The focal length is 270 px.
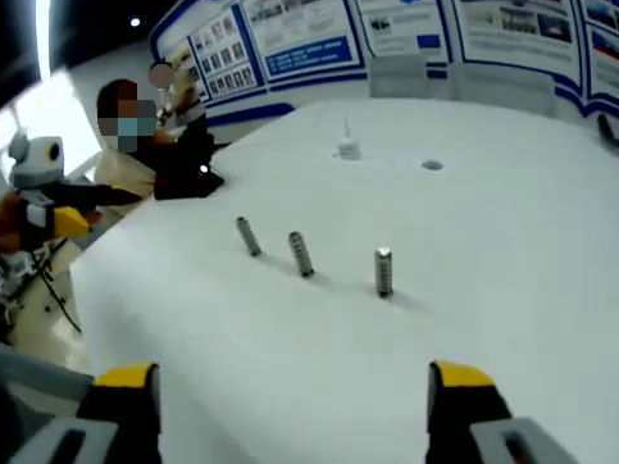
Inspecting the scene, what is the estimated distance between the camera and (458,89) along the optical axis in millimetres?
774

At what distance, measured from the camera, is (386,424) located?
157mm

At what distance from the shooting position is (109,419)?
0.169 ft

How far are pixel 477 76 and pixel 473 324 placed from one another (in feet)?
3.035

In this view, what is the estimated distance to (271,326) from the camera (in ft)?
0.846

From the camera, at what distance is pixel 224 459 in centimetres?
15.1

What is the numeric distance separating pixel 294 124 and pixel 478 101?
685 millimetres

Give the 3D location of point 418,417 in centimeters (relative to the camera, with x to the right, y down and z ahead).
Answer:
(8.4, 13.7, 15.4)

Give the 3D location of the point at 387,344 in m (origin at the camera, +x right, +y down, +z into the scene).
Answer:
(0.069, 0.097, 0.213)

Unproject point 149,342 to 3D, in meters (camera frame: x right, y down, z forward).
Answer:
(-0.195, 0.135, 0.266)

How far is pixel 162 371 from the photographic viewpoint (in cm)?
23.1

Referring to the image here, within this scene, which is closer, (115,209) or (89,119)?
(115,209)

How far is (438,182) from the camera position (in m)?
0.393

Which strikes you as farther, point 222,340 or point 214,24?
point 214,24

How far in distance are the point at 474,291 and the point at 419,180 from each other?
0.769 feet

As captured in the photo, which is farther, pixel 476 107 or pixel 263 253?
pixel 476 107

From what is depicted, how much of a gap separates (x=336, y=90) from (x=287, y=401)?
2.531 m

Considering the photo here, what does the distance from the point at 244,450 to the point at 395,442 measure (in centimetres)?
11.7

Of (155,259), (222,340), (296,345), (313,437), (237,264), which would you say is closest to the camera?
(313,437)

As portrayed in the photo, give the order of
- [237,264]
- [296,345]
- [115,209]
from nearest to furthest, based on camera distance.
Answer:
[296,345] < [237,264] < [115,209]

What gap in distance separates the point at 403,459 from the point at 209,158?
2.014 ft

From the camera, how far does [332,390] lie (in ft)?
0.627

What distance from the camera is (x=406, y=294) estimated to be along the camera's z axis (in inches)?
9.84
